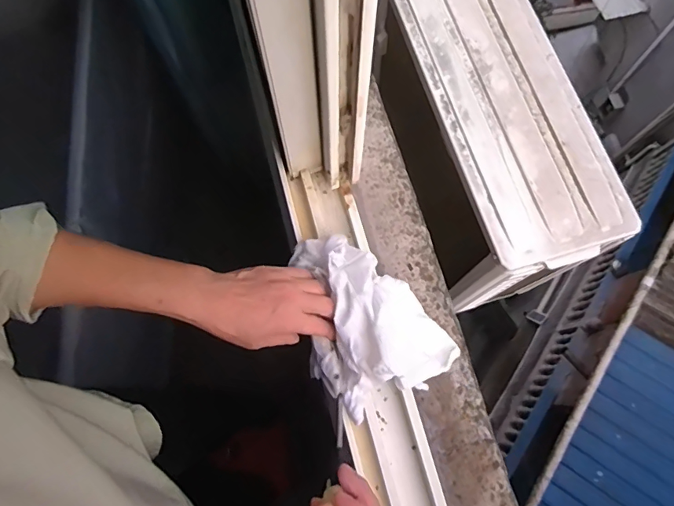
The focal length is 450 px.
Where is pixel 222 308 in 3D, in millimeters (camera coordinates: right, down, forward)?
(-105, 51, 411)

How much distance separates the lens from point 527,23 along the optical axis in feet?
2.842

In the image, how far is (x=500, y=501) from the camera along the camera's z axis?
0.488m

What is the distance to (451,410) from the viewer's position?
0.503m

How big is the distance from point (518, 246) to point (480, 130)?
0.736 feet

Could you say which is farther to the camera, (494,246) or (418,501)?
(494,246)

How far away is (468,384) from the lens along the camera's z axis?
52.3cm

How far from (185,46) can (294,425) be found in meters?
1.073

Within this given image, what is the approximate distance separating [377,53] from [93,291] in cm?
90.3

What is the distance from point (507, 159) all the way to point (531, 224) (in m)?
0.124

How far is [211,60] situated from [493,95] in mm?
791

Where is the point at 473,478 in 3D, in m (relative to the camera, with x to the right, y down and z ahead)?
(0.147, 0.244, 0.485)

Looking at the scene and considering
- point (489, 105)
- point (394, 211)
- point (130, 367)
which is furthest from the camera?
point (130, 367)

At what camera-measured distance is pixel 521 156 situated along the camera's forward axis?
79.5 centimetres

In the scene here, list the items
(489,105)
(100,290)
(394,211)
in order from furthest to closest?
(489,105) → (394,211) → (100,290)

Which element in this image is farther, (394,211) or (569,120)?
(569,120)

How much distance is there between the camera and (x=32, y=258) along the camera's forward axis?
34.1 centimetres

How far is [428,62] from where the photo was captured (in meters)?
0.858

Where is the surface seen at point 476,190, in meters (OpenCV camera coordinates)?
(0.242, -0.108, 0.780)

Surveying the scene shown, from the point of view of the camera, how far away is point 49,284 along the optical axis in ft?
1.209

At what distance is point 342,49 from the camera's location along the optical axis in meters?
0.357

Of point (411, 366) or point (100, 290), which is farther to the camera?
point (411, 366)

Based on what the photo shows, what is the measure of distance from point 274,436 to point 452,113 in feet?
3.196
